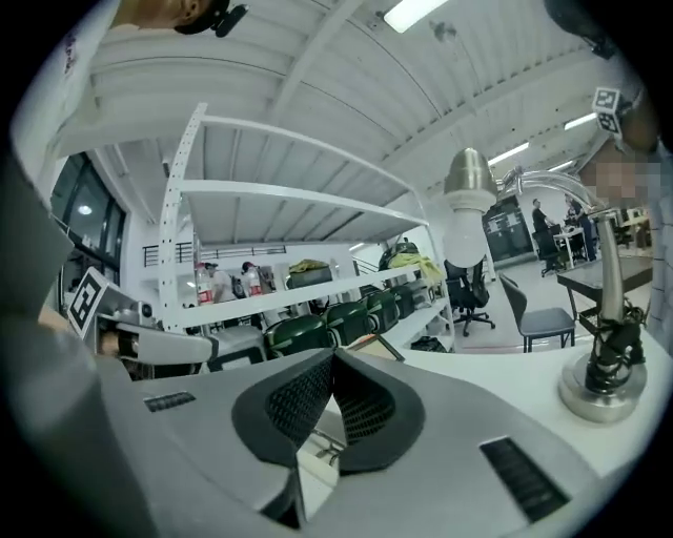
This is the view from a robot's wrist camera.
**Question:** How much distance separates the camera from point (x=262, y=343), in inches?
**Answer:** Roughly 24.9 in from the viewpoint.

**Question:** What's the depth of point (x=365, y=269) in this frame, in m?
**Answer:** The camera is 4.689 m from point (x=365, y=269).

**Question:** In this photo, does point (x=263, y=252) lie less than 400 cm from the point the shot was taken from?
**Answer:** no

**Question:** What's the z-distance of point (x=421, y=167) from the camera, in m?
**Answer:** Depth: 2.709 m.

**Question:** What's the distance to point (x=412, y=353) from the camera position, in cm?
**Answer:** About 40.8 cm.

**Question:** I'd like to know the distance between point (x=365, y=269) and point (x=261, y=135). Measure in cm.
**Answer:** 430.1 cm

